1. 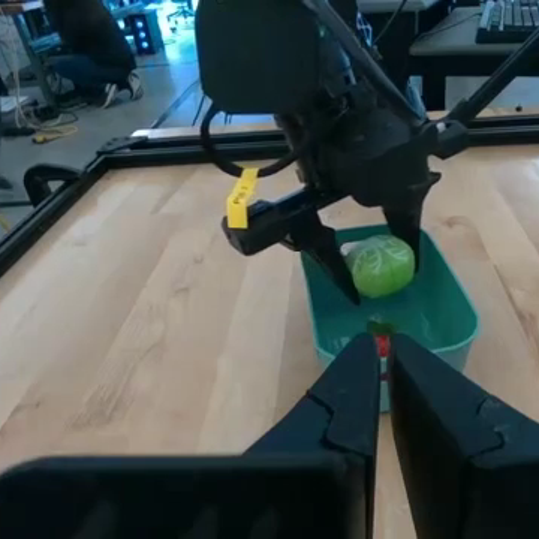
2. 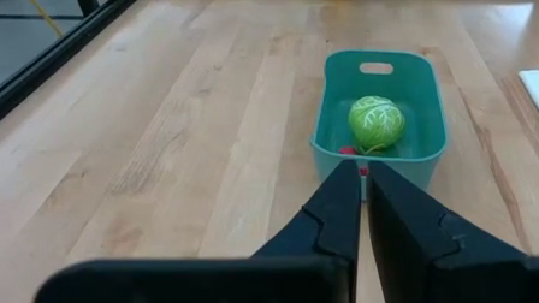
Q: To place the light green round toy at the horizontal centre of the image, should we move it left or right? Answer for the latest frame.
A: left
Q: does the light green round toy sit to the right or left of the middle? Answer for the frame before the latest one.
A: right
